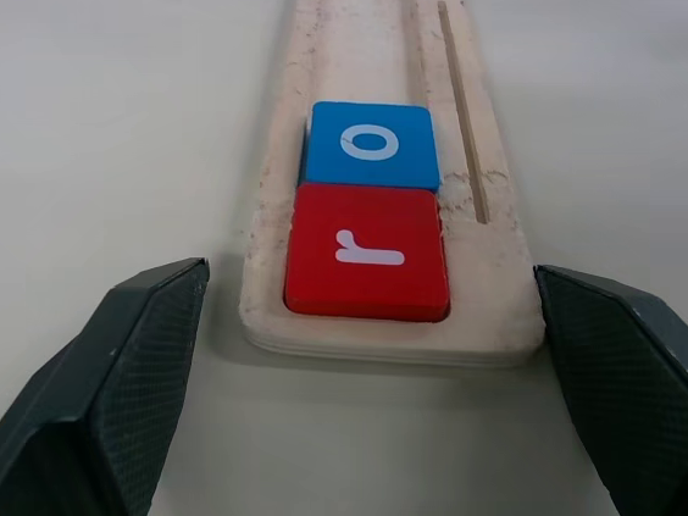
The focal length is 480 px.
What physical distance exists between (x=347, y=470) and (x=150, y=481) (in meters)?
0.033

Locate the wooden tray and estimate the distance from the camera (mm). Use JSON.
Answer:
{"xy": [358, 40], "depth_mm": 159}

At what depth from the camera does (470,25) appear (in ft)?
0.588

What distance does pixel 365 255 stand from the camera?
9.3 centimetres

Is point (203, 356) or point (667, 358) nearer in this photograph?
point (667, 358)

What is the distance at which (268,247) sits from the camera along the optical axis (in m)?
0.099

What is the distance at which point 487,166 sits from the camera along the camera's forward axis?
0.119 meters

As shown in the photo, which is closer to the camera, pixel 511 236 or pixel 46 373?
pixel 46 373

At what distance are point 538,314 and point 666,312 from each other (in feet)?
0.082

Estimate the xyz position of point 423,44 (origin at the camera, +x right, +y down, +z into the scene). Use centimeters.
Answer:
(2.6, -6.9, 15.2)

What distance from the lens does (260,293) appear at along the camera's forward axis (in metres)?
0.092

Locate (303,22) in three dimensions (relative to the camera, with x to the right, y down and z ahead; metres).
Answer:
(-0.014, -0.078, 0.157)

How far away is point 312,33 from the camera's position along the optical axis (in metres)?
0.154

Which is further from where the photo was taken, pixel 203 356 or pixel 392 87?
pixel 392 87

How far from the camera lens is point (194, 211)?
0.385 feet

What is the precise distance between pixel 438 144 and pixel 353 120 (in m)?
0.023

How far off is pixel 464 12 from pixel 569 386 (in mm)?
138

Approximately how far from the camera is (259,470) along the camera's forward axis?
8.4 cm
